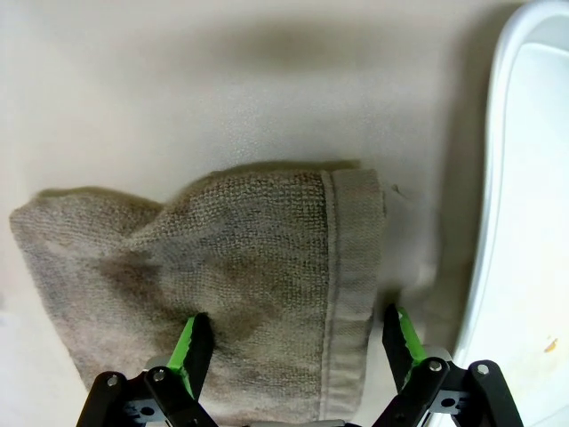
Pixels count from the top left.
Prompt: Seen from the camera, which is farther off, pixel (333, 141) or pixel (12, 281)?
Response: Pixel (12, 281)

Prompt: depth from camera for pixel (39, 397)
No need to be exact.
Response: 8 inches

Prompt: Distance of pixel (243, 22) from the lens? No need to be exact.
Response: 4 inches

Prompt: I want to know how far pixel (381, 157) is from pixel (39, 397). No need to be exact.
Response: 13 inches

